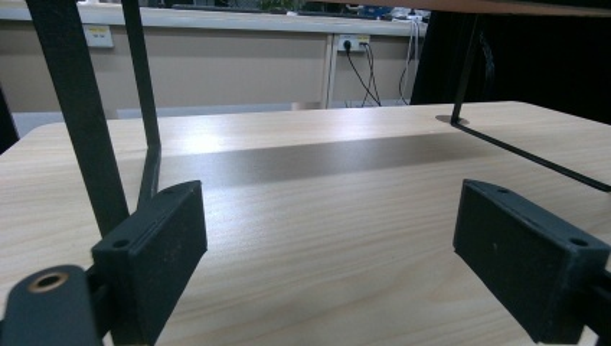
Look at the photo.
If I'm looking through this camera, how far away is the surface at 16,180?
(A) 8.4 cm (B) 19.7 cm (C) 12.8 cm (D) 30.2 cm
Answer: B
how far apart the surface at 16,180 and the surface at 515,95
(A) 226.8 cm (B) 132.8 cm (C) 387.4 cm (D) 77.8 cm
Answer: B
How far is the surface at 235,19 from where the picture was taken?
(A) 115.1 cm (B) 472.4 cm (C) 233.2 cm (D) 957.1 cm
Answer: A
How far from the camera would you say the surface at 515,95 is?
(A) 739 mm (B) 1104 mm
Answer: B
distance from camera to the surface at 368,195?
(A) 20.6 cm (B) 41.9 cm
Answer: A
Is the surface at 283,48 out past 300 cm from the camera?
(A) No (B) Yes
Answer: A
